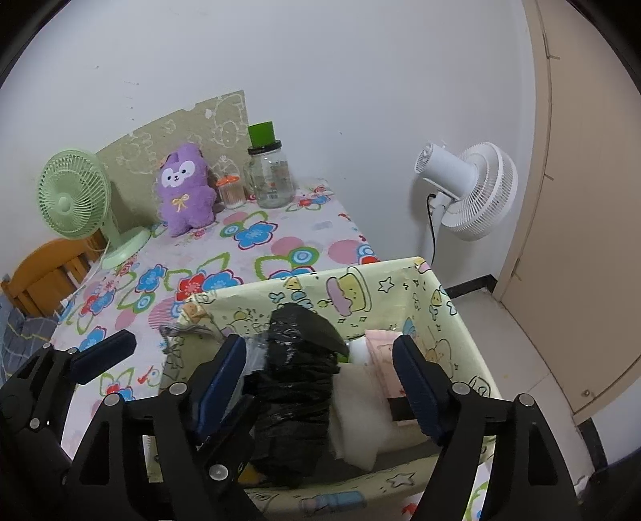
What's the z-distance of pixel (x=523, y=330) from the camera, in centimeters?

89.7 cm

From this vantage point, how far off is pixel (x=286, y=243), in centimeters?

40.2 cm

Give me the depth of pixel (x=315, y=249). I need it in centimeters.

37.8 cm

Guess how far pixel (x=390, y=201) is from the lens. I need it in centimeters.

72.1 cm

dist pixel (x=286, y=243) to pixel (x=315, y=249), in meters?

0.055 m

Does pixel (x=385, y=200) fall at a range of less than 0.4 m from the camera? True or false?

false

